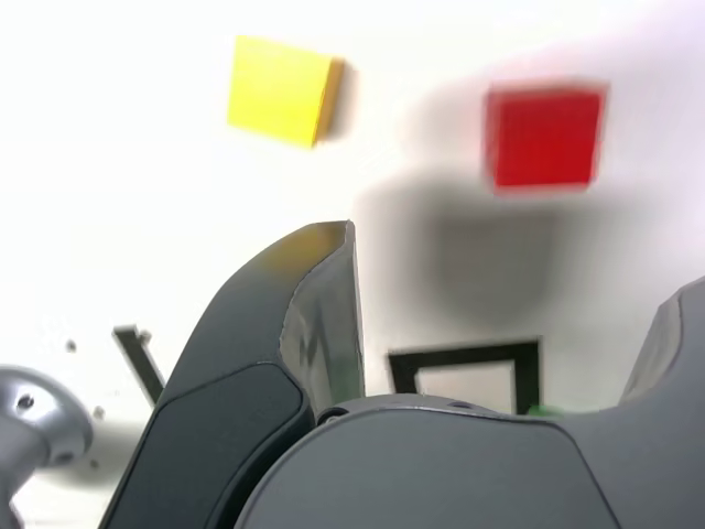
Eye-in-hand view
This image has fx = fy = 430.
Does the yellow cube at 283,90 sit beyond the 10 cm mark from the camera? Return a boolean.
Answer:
True
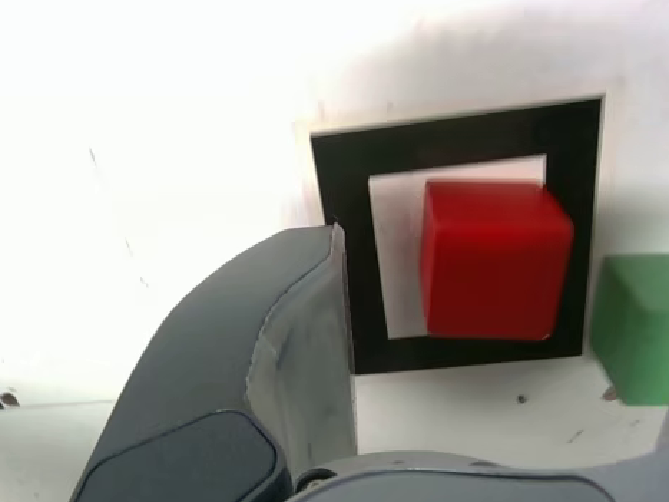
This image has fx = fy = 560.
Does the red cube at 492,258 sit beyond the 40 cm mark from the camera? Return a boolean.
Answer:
False
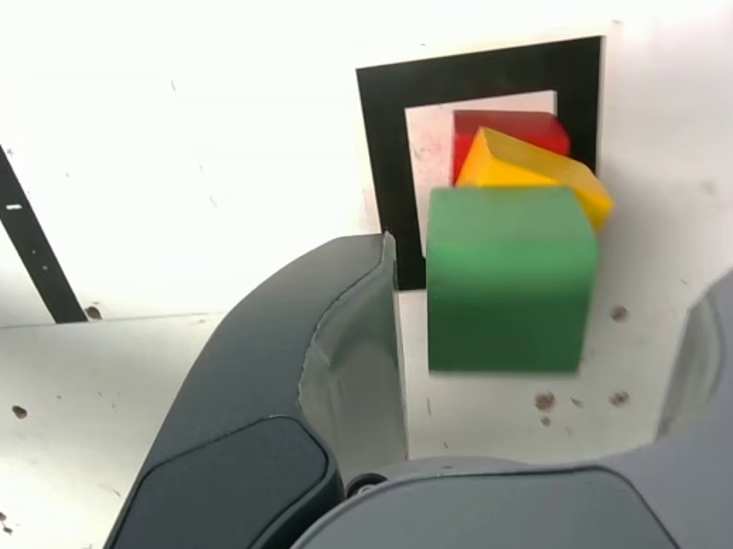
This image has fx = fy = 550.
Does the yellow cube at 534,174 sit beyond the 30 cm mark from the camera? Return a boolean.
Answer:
False
